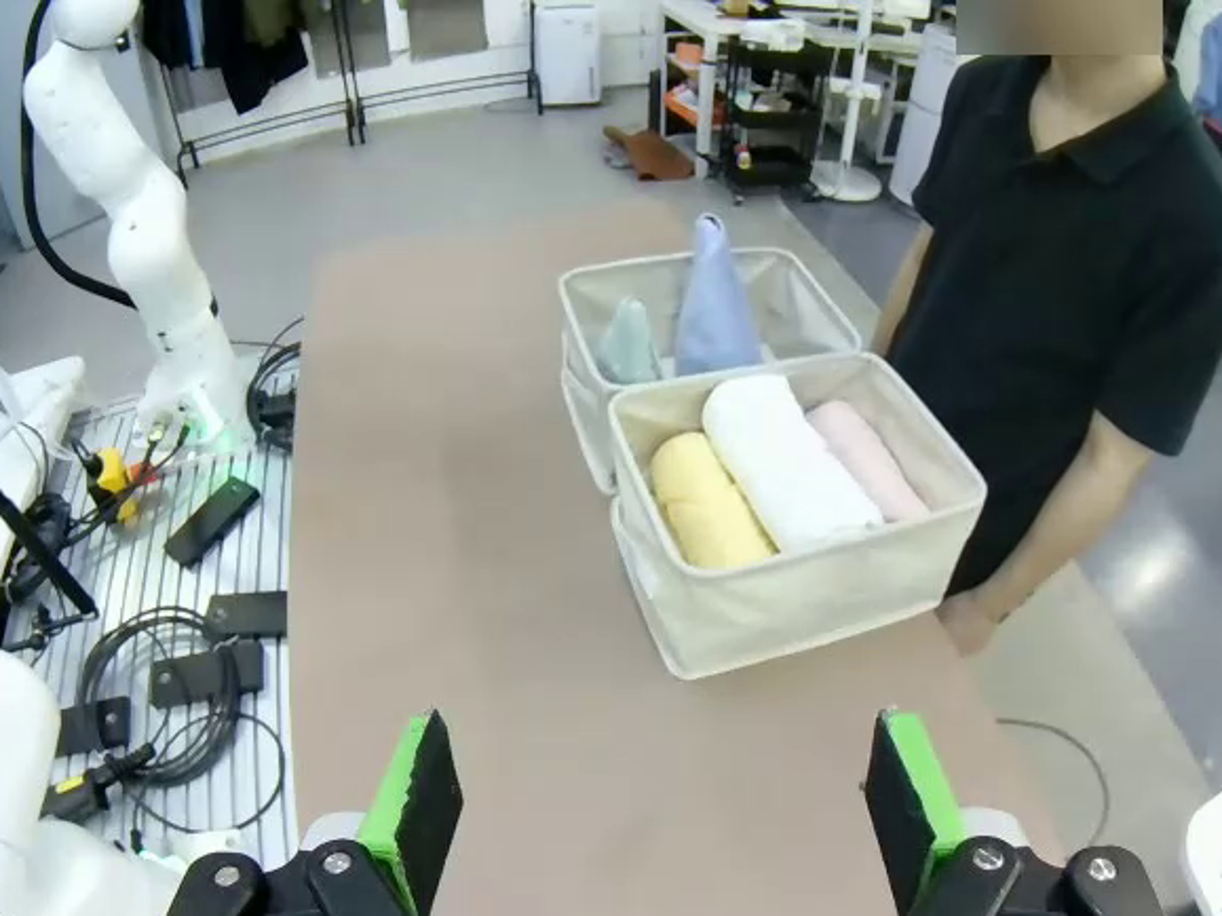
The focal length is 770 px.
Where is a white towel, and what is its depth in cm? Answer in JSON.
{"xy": [803, 494], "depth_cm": 61.7}
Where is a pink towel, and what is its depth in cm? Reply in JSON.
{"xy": [891, 484], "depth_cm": 70.3}
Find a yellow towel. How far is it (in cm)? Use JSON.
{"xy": [703, 507], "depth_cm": 68.1}
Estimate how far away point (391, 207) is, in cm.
294.3
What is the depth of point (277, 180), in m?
3.21
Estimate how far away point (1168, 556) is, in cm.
184.7
